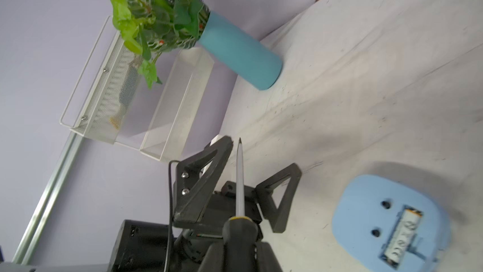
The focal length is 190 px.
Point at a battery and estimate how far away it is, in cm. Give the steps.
Location: (403, 237)
Opposite edges: (389, 263), (415, 209)
Size in the image = √((415 - 389)² + (263 - 209)²) = 60 px
True size ≈ 5.5 cm
Depth = focal length · true size / size in the image = 190 · 5.5 / 60 = 17.4 cm
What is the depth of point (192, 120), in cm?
57.7
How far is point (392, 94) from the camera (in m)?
0.267
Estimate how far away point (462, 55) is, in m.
0.218
